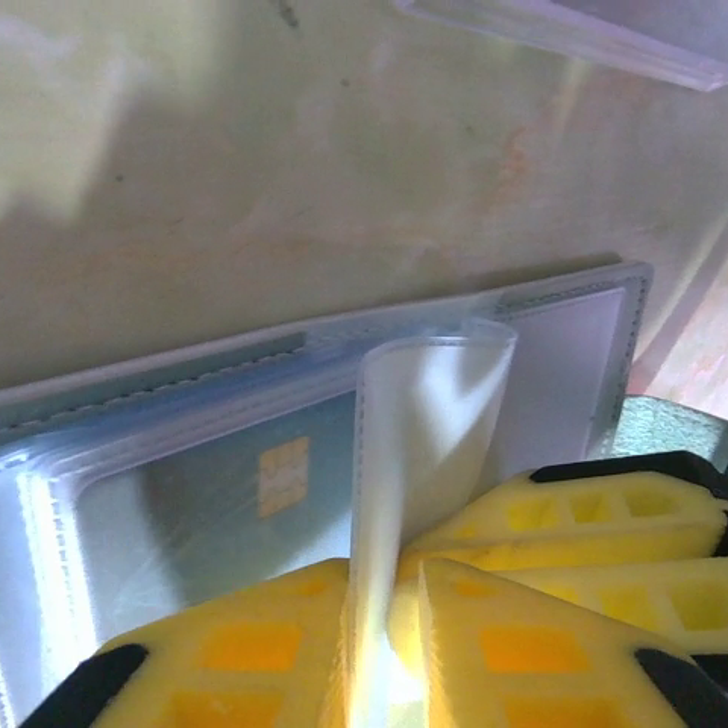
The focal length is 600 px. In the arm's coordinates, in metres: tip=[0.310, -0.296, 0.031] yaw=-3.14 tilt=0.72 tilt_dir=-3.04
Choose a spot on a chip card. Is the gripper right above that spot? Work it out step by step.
Chip card: at (222, 495)
Where the gripper would land: (377, 541)
Gap right in the picture: about -0.022 m
Gap up in the picture: about 0.015 m
Picture right, in the arm's axes = (cos(yaw), sin(yaw)) = (cos(-3.14), sin(-3.14)) = (-1.000, -0.002)
Picture up, in the arm's axes = (-sin(yaw), cos(yaw)) = (0.002, -1.000)
Move = gap right * picture right + gap up * picture up = -0.022 * (-1.000, -0.002) + 0.015 * (0.002, -1.000) = (0.022, -0.015) m
New position = tip + move = (0.310, -0.296) + (0.022, -0.015) = (0.332, -0.311) m
Length of the move = sqrt(0.022^2 + (-0.015)^2) = 0.027 m
Lined up (within 0.02 m)? 0.027 >= 0.02, so no
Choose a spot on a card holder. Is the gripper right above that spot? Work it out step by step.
Card holder: at (555, 357)
Where the gripper would land: (377, 541)
Gap right in the picture: about 0.060 m
Gap up in the picture: about 0.012 m
Picture right, in the arm's axes = (cos(yaw), sin(yaw)) = (cos(-3.14), sin(-3.14)) = (-1.000, -0.002)
Picture up, in the arm's axes = (-sin(yaw), cos(yaw)) = (0.002, -1.000)
Move = gap right * picture right + gap up * picture up = 0.060 * (-1.000, -0.002) + 0.012 * (0.002, -1.000) = (-0.060, -0.012) m
New position = tip + move = (0.310, -0.296) + (-0.060, -0.012) = (0.250, -0.308) m
Length of the move = sqrt((-0.060)^2 + (-0.012)^2) = 0.061 m
Lined up (within 0.02 m)? 0.061 >= 0.02, so no
